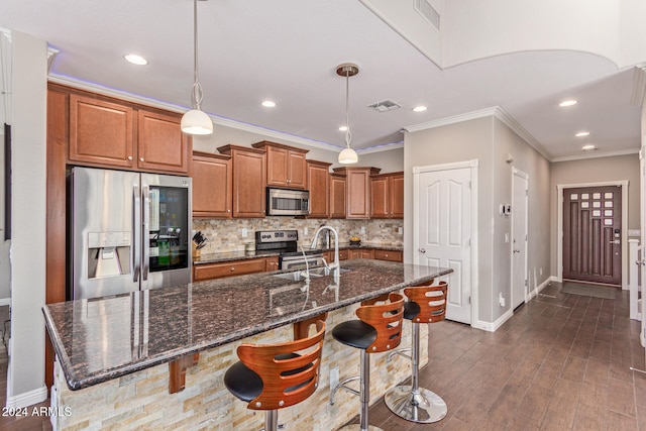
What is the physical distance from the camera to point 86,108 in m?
2.68

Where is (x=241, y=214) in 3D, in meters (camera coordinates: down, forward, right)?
(-0.01, 4.19, -1.06)

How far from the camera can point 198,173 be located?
3.81 meters

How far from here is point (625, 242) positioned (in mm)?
6023

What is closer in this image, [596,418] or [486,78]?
[596,418]

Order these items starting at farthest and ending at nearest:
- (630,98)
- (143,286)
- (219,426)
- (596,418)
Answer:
(630,98) > (143,286) > (596,418) > (219,426)

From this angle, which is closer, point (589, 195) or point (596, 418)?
point (596, 418)

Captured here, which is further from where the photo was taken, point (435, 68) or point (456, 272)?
point (456, 272)

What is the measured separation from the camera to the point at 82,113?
2.67m

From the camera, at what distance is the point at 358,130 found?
4.79m

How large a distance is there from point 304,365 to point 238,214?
10.1 feet

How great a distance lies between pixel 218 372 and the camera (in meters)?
1.56

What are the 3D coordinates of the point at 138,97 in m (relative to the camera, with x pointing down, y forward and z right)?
(-1.29, 3.51, -2.01)

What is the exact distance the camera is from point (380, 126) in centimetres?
455

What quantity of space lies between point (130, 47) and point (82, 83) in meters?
1.06

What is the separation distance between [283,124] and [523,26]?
2.95m

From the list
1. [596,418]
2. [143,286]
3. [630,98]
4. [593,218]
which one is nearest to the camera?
[596,418]

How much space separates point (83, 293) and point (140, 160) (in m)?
1.22

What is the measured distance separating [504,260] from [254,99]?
12.2 ft

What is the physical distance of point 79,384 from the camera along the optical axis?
878mm

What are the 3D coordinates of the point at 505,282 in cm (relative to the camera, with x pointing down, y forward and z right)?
(88, 426, 241)

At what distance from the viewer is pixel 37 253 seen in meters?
2.34

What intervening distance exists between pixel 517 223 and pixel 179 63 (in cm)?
471
